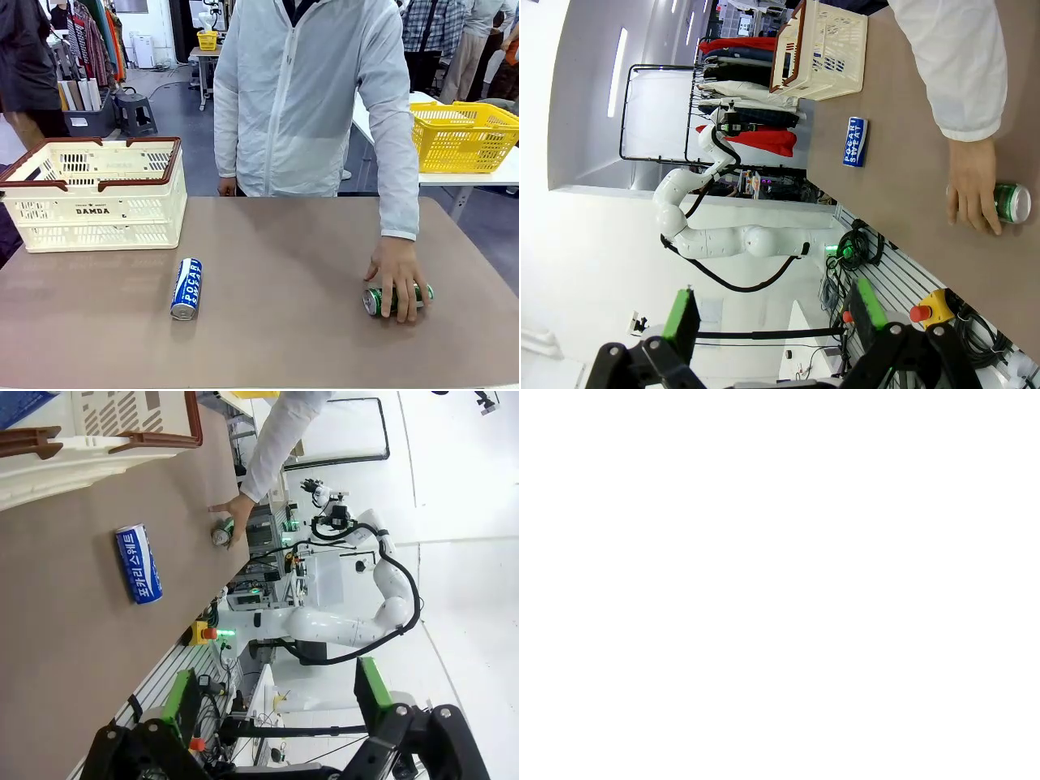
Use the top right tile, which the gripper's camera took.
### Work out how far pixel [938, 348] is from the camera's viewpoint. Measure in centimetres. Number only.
8.6

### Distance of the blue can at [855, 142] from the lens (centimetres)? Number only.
74.7

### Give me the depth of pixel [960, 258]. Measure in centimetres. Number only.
41.8

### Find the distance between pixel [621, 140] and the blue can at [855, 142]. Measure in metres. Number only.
2.499

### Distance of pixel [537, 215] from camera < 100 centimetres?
no

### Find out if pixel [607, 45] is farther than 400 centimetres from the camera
no

